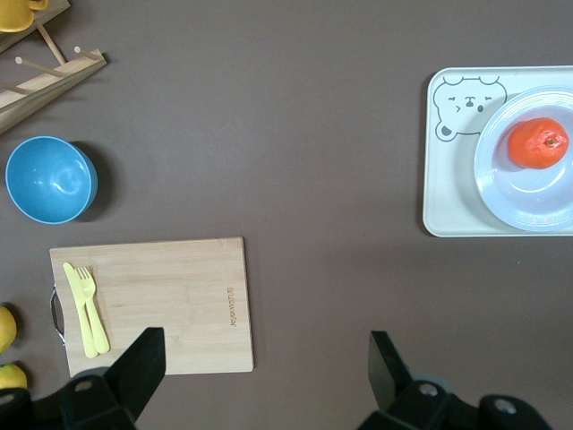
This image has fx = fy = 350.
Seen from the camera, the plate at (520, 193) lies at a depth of 560 millimeters.
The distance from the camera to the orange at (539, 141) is 495 millimeters.
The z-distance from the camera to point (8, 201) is 587 millimeters.
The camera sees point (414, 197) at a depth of 569 millimeters.
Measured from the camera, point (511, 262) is 579 millimeters away.
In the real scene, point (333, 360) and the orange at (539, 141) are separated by 472 millimeters, point to point.
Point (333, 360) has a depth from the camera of 609 millimeters.
